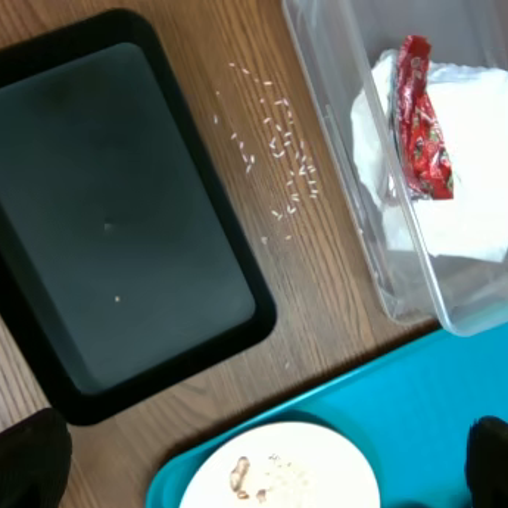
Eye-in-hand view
In the pointing direction, the distance still to close between the jaws and the red wrapper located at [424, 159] is 330 mm.
In the plane perpendicular to the gripper's axis, the tool must move to align with the black tray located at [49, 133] by 172 mm to the left and 3 mm up.
With respect to the fingers, the red wrapper is located on the right.
Projected onto the approach axis, the distance from the fingertips to the black tray comes to 305 mm.
